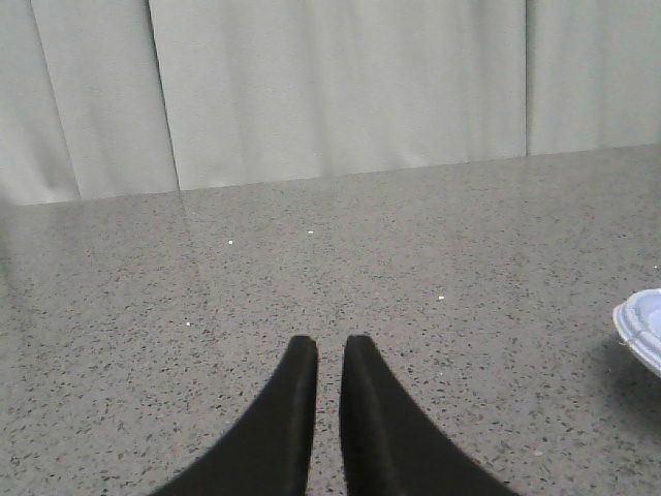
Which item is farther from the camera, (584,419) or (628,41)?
(628,41)

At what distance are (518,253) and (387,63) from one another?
32.2 cm

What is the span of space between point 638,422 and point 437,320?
4.49 inches

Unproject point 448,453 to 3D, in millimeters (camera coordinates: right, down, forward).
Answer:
(16, 31, 71)

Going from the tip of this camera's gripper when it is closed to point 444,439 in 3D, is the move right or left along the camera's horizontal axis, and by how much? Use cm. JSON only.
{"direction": "right", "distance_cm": 1.7}

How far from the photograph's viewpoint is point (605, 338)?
27.7 cm

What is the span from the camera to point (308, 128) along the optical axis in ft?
2.052

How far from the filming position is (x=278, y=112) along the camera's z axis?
0.611 m

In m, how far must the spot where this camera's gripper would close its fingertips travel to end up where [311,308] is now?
0.219

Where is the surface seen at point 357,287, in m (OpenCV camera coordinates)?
(0.019, 0.042, 0.355)

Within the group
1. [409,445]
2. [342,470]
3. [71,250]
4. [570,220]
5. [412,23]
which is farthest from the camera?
[412,23]

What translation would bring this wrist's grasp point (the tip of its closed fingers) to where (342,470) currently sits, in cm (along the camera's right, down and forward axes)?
(0.5, 6.6, 9.3)

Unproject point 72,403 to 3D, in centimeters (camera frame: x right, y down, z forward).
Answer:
(-13.3, 9.1, 26.5)

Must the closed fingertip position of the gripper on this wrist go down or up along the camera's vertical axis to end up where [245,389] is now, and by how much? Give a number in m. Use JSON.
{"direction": "down", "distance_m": 0.050}

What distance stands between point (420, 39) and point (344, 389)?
565 mm

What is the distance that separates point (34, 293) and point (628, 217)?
48.0cm

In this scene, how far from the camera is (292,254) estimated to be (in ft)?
1.371

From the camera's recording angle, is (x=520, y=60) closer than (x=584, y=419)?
No

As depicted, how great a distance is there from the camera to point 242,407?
9.86 inches

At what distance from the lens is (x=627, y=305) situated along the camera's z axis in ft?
0.761

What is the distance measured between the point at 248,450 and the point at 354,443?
0.084 ft

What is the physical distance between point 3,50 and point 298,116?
338 mm

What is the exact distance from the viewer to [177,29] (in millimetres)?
570

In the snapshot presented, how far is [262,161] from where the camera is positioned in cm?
63.0

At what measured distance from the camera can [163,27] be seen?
57.0 cm

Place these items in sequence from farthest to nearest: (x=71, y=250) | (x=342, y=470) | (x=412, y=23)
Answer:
(x=412, y=23), (x=71, y=250), (x=342, y=470)
